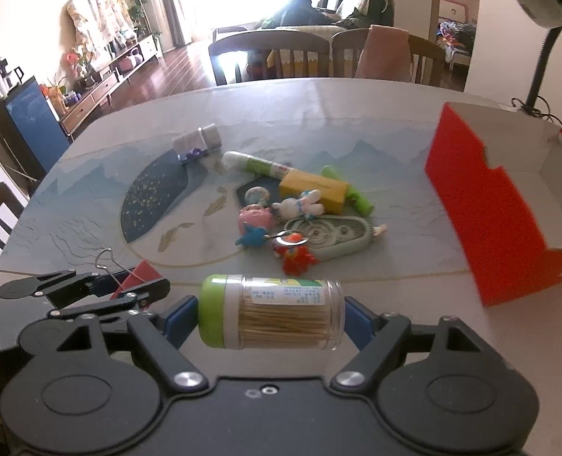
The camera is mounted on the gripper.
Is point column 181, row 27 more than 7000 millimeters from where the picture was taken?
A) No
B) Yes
A) No
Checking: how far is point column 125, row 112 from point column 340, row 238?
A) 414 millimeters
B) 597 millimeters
B) 597 millimeters
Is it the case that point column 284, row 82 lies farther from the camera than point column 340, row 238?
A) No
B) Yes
B) Yes
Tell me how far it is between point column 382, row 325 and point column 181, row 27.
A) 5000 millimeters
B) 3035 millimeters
A) 5000 millimeters
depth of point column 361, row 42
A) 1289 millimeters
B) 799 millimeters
B) 799 millimeters
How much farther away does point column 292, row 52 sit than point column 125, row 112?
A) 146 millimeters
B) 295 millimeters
B) 295 millimeters
